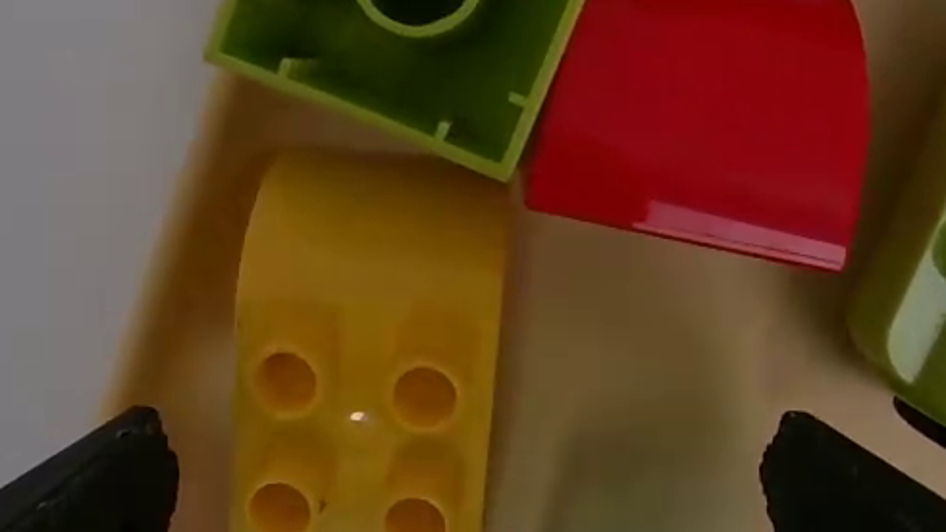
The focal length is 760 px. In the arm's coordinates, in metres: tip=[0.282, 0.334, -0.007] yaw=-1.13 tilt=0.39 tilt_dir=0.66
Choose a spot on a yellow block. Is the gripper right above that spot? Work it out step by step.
Yellow block: at (368, 376)
Where the gripper would land: (465, 453)
Gap right in the picture ≈ -0.011 m
Gap up in the picture ≈ 0.012 m
Picture right, in the arm's axes = (cos(yaw), sin(yaw)) = (cos(-1.13), sin(-1.13)) = (0.427, -0.904)
Picture up, in the arm's axes = (-sin(yaw), cos(yaw)) = (0.904, 0.427)
Move = gap right × picture right + gap up × picture up = -0.011 × (0.427, -0.904) + 0.012 × (0.904, 0.427) = (0.006, 0.015) m
Target = tip + move = (0.282, 0.334) + (0.006, 0.015) = (0.288, 0.349) m
Length of the move = √(0.006² + 0.015²) = 0.016 m
Lined up (within 0.02 m)? 0.016 < 0.02, so yes
